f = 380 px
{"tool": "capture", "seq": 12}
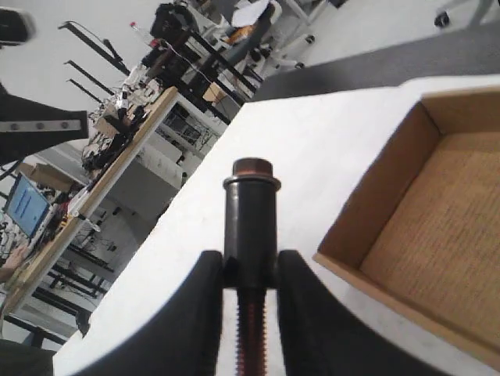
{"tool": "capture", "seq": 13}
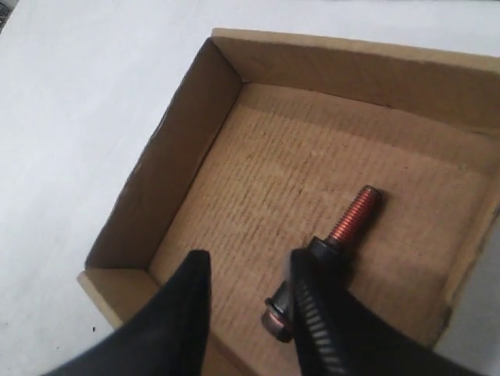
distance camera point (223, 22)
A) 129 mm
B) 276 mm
B)

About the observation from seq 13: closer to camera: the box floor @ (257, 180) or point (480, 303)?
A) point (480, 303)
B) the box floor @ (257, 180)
A)

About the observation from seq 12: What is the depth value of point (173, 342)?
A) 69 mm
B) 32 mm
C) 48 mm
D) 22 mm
A)

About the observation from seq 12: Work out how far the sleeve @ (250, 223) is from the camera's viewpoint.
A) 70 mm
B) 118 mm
B)

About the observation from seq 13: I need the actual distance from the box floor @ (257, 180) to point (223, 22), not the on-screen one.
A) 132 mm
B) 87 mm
A)

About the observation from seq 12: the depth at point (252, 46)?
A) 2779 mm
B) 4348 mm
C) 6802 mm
A)

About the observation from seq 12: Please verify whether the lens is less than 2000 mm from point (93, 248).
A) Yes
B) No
B)

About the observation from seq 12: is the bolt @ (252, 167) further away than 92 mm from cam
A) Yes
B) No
A)

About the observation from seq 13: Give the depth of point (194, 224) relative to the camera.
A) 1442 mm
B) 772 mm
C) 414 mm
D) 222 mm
D)

